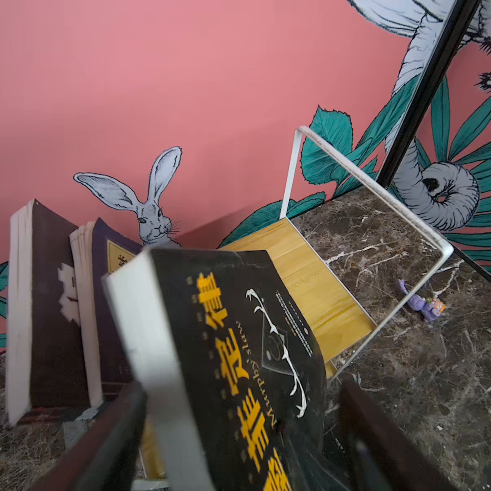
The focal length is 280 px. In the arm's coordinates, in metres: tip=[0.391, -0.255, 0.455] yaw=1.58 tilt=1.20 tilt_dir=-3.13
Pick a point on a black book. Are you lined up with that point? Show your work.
Black book: pixel (47, 394)
Where the gripper would land if lowered straight down: (241, 410)
Gap right in the picture ≈ -0.092 m
Gap up in the picture ≈ 0.010 m
Picture right, in the arm's axes = (cos(yaw), sin(yaw)) = (cos(1.58), sin(1.58)) = (-0.009, 1.000)
Picture up, in the arm's axes = (-sin(yaw), cos(yaw)) = (-1.000, -0.009)
Move = gap right · picture right + gap up · picture up = -0.092 · (-0.009, 1.000) + 0.010 · (-1.000, -0.009) = (-0.009, -0.092) m
New position = tip + move = (0.391, -0.255) + (-0.009, -0.092) = (0.382, -0.347) m
Distance to move = √((-0.009)² + (-0.092)²) = 0.092 m
Lined up (within 0.02 m)? 0.092 ≥ 0.02, so no
